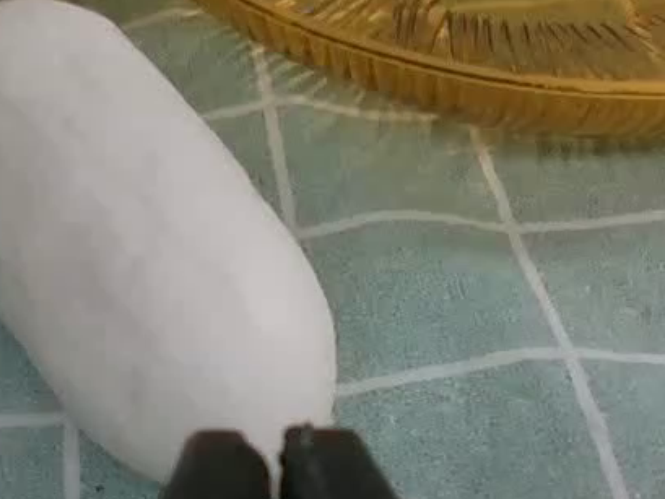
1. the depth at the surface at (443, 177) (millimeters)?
320 millimeters
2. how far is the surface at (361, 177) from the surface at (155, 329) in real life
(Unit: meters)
0.092 meters
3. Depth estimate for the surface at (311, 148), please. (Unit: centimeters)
32.4 centimeters
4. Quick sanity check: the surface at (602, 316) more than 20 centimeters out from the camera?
yep
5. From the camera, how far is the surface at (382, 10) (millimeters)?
366 millimeters
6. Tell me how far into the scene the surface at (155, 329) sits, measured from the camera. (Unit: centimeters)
23.8 centimeters
